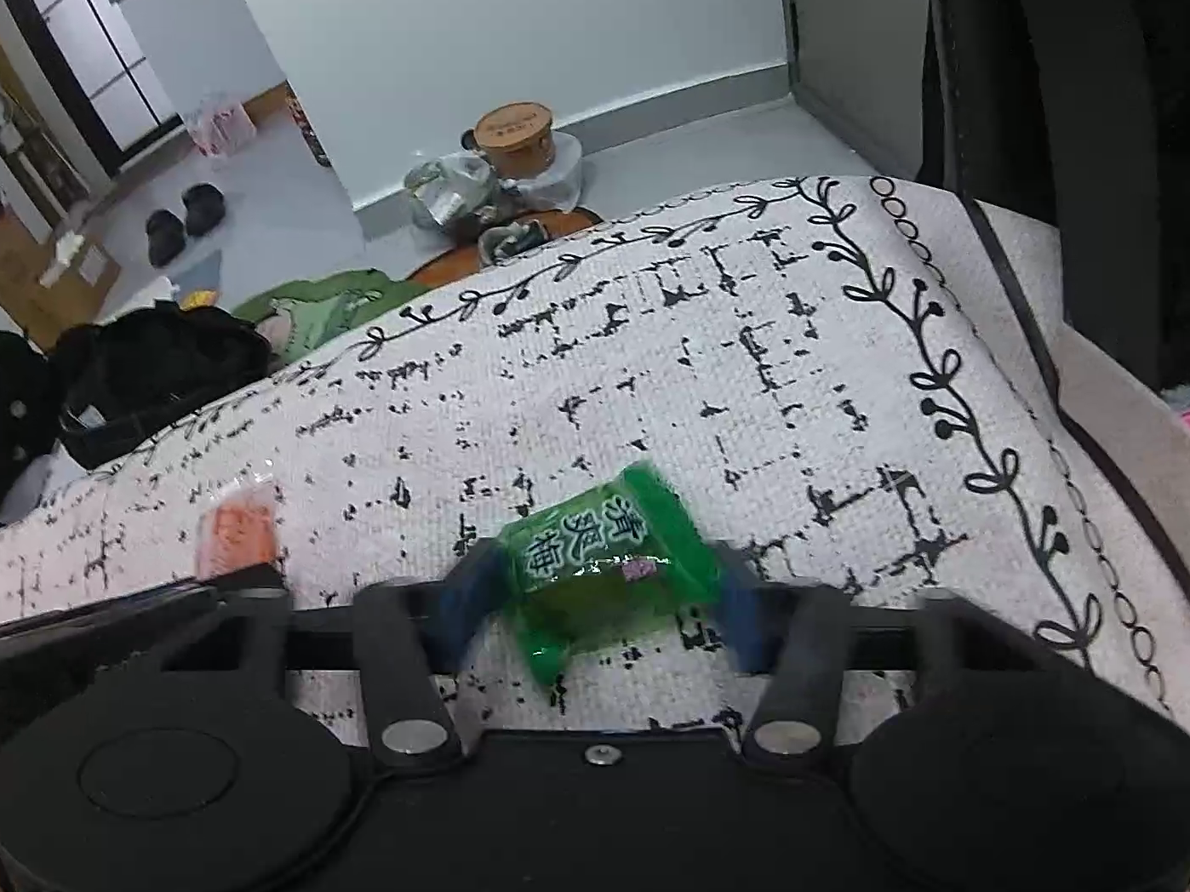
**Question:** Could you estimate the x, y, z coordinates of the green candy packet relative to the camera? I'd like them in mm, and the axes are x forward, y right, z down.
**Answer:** (127, 1, 33)

